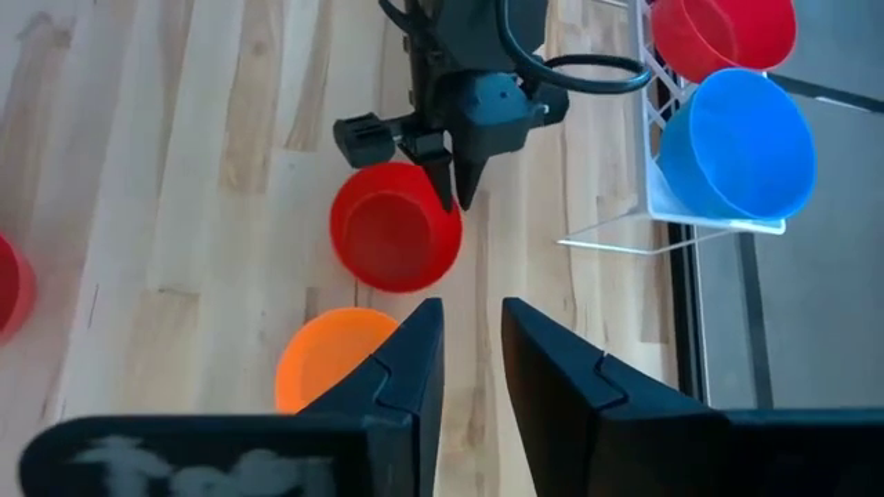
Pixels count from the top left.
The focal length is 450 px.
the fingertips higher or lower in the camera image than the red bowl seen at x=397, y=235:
lower
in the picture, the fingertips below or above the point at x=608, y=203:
below
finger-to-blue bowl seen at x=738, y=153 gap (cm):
37.3
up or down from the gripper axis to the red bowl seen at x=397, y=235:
down
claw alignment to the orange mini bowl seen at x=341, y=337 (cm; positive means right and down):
[-9.9, 16.2]
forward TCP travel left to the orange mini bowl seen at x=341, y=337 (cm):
25.3
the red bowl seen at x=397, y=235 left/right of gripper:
left
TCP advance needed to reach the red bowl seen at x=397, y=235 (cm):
31.7
